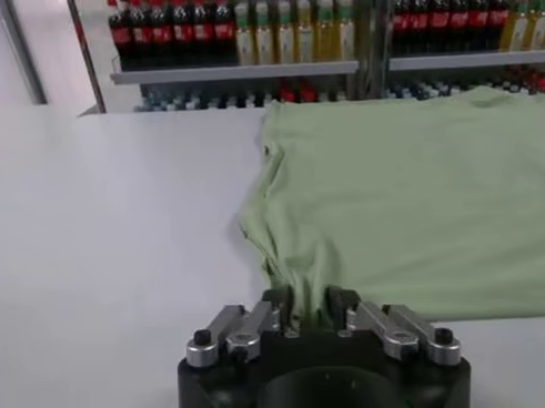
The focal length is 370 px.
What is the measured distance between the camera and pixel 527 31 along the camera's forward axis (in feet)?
4.171

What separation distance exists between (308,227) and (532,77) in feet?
5.253

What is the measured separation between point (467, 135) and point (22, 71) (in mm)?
2225

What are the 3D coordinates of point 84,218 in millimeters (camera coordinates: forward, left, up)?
(338, 170, -14)

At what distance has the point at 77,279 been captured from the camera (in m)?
0.267

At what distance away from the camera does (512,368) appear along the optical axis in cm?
18.5

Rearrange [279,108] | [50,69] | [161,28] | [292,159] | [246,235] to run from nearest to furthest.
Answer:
[246,235] → [292,159] → [279,108] → [161,28] → [50,69]

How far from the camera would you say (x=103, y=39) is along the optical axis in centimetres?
136.3

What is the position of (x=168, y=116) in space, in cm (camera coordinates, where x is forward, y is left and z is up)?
(57.7, 16.1, 13.5)

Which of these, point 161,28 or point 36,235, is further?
point 161,28

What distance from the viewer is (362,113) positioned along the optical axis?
536 mm

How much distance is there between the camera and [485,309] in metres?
0.242

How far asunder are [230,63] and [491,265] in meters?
1.235

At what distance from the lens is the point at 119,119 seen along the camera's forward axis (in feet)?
1.911

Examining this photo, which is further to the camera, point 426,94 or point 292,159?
point 426,94

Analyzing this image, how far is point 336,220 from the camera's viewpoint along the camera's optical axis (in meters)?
0.308

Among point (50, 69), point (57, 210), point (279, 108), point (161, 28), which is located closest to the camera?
point (57, 210)

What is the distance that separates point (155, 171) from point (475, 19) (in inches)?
52.92

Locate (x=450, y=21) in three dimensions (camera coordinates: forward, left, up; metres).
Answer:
(1.267, -0.628, 0.644)

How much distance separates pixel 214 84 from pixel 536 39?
1245mm

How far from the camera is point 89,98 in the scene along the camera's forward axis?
2093 millimetres

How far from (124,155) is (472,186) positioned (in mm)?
392

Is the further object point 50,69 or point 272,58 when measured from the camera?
point 50,69
